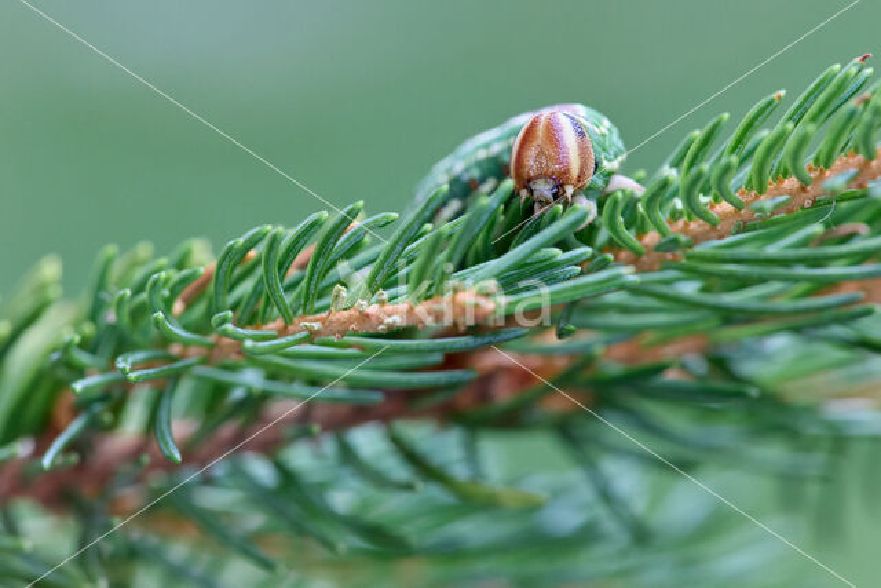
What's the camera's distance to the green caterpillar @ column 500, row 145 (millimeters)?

The depth is 79 mm.

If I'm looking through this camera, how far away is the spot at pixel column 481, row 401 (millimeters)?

It's 85 mm away.

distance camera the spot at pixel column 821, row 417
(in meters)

About 0.085 m.

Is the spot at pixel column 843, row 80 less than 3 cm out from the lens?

no

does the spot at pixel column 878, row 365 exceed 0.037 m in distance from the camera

yes

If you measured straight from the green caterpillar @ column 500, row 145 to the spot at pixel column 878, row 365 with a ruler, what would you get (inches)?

It comes to 1.3 in.

